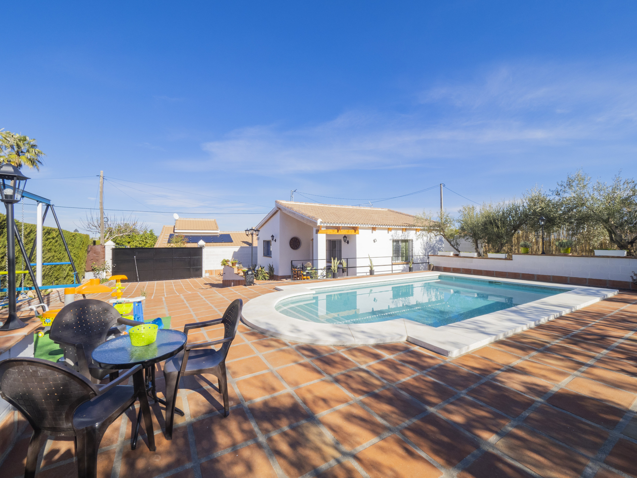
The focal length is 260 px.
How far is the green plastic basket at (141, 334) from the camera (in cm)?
243.8
